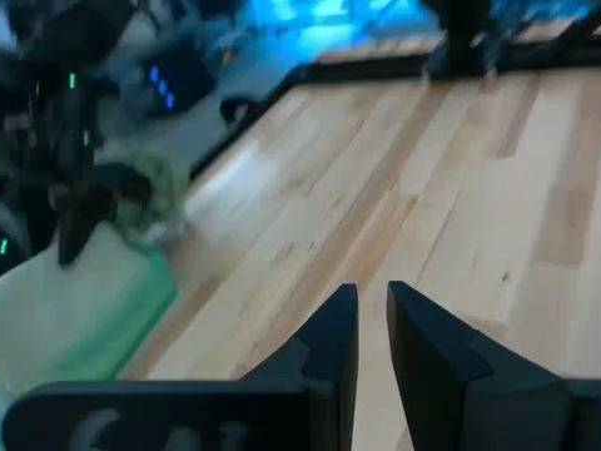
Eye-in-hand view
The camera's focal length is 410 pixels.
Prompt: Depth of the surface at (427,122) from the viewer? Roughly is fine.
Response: 60 cm.

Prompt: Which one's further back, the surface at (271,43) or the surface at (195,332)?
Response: The surface at (271,43).

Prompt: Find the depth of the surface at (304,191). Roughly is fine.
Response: 58 cm.

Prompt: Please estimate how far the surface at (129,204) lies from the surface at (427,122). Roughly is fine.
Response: 43 cm.

